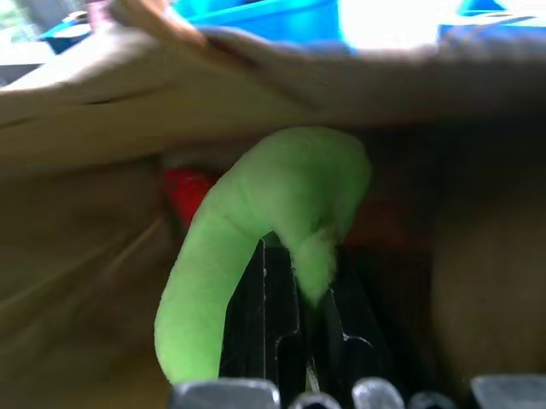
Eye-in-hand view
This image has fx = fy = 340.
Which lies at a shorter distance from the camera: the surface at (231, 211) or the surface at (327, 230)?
the surface at (327, 230)

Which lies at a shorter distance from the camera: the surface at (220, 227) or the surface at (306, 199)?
the surface at (306, 199)

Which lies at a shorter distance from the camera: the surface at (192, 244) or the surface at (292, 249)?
the surface at (292, 249)

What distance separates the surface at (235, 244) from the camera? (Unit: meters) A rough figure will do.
0.10 m

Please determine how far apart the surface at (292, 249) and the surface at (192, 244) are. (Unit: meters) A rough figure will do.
0.05 m

